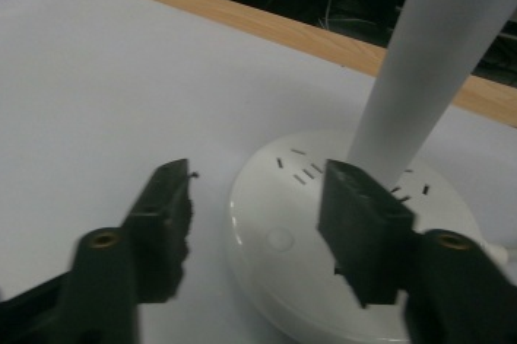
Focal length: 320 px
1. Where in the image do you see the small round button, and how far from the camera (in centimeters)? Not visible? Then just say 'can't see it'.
(278, 238), 14 centimeters
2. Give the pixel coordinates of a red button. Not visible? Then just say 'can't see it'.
can't see it
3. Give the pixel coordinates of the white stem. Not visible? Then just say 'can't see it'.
(419, 75)
